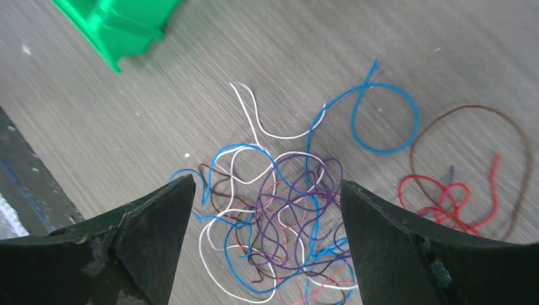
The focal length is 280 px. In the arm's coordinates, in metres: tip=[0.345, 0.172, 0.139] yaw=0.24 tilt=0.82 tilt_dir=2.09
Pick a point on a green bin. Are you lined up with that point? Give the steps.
Green bin: at (120, 25)
Where the gripper would land if lowered straight down: (304, 158)
Gap right in the picture ≈ -0.159 m
Gap up in the picture ≈ 0.122 m
Picture right, in the arm's axes = (cos(yaw), sin(yaw)) = (cos(0.24), sin(0.24)) = (0.971, 0.238)
Picture up, in the arm's axes = (-sin(yaw), cos(yaw)) = (-0.238, 0.971)
Move = gap right × picture right + gap up × picture up = -0.159 × (0.971, 0.238) + 0.122 × (-0.238, 0.971) = (-0.183, 0.081) m
New position = tip + move = (0.345, 0.172) + (-0.183, 0.081) = (0.162, 0.253) m
Length of the move = √((-0.183)² + 0.081²) = 0.200 m
Lined up (within 0.02 m)? 0.200 ≥ 0.02, so no
